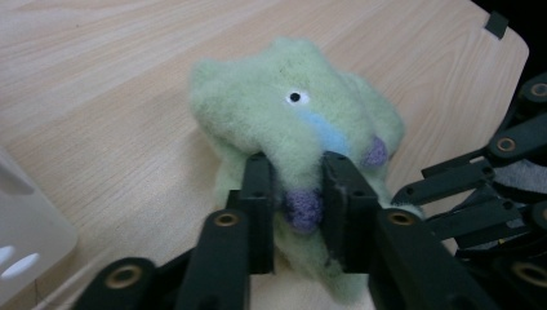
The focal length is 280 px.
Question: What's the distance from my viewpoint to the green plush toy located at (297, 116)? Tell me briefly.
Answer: Looks like 9.4 centimetres.

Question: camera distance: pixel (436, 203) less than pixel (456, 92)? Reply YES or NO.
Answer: YES.

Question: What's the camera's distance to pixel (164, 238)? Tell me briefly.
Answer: It's about 11.6 centimetres away.

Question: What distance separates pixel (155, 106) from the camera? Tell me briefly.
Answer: I'd estimate 14.3 centimetres.

